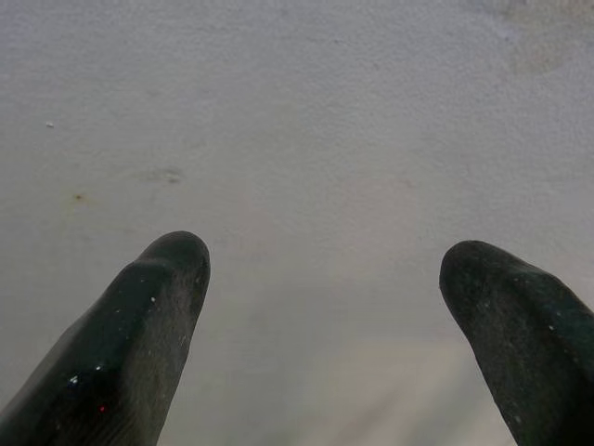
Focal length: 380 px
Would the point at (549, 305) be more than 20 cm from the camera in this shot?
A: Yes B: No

B: No

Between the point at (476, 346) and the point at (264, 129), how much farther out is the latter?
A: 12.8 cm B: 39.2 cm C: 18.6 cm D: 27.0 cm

C: 18.6 cm

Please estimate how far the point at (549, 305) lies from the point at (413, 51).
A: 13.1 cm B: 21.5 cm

B: 21.5 cm

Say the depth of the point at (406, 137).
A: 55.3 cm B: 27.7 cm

B: 27.7 cm

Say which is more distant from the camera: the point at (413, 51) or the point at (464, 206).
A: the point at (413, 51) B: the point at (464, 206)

B: the point at (464, 206)

